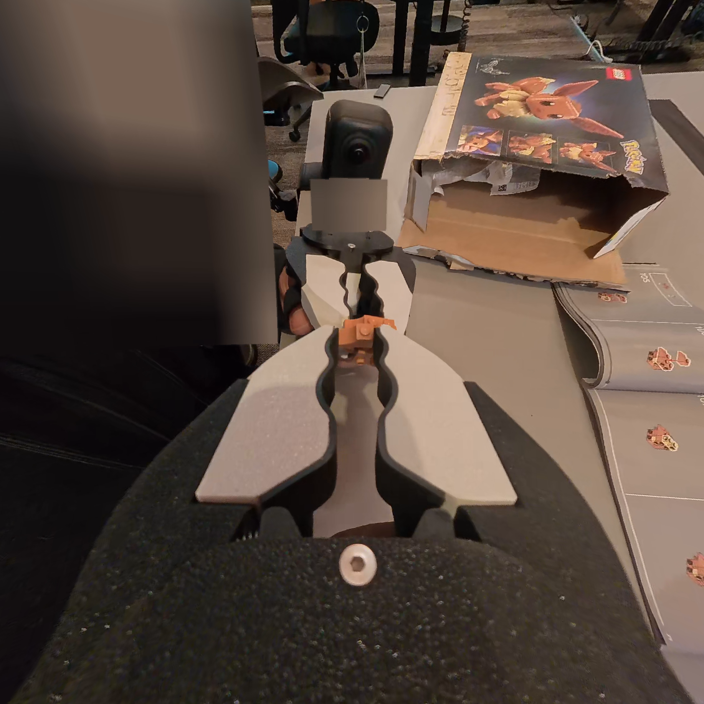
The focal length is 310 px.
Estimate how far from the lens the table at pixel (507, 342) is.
12.6 in

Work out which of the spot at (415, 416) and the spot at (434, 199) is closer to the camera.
the spot at (415, 416)

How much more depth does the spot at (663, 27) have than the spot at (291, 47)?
17.5 in

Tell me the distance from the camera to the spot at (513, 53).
93.4 in

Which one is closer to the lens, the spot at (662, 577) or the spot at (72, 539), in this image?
the spot at (72, 539)

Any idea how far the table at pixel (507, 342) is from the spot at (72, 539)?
14.5 in

